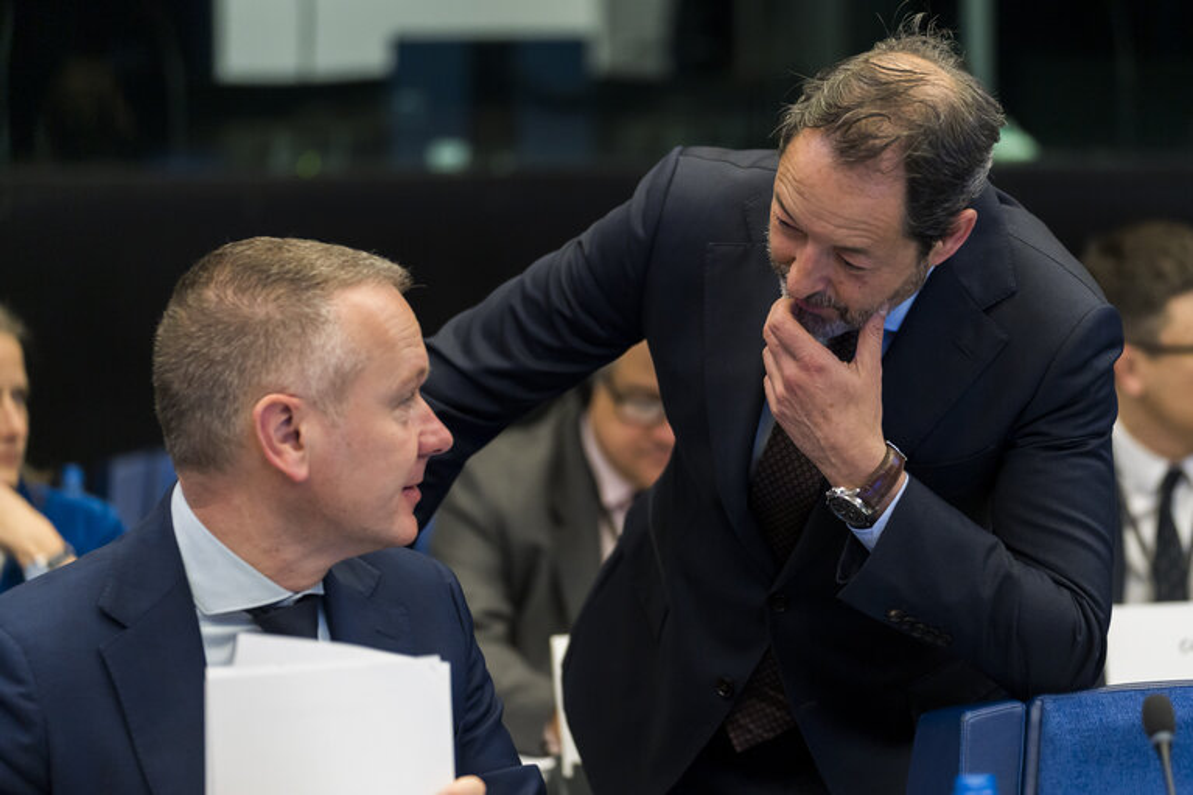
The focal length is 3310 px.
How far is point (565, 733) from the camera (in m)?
5.717
